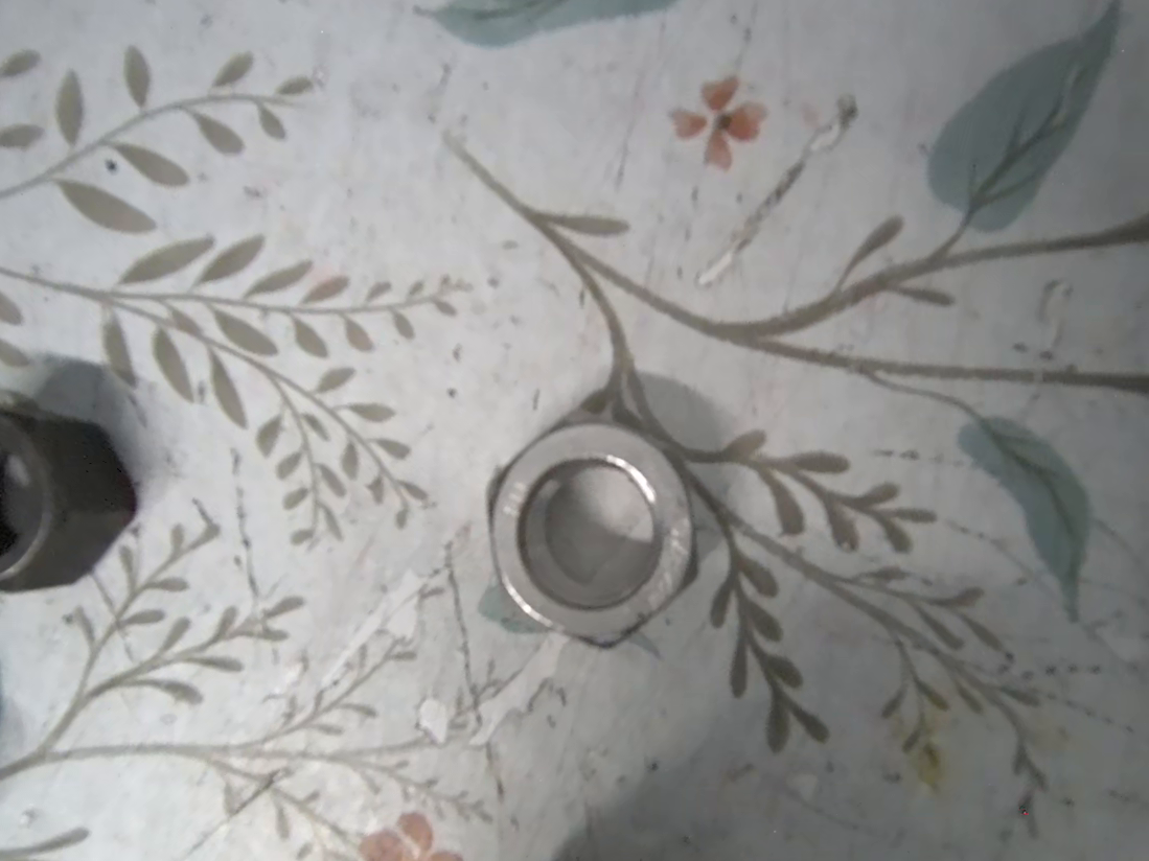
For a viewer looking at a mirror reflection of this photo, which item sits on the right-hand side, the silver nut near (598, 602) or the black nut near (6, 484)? the black nut
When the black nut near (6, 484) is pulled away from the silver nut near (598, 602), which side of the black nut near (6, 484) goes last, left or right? right
